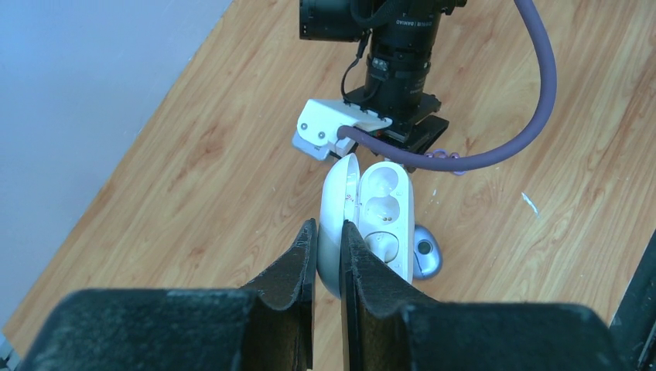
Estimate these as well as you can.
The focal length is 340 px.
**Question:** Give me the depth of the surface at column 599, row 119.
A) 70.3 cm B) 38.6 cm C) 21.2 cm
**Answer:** B) 38.6 cm

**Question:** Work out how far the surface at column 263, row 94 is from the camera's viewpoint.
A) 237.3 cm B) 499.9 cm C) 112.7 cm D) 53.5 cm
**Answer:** D) 53.5 cm

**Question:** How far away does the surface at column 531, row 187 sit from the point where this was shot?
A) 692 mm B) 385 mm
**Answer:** B) 385 mm

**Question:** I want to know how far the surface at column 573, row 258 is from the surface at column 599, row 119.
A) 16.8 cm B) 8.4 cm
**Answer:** A) 16.8 cm

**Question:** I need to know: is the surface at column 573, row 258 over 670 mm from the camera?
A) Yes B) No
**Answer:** B) No

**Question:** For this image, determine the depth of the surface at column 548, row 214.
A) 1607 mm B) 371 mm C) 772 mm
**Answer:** B) 371 mm

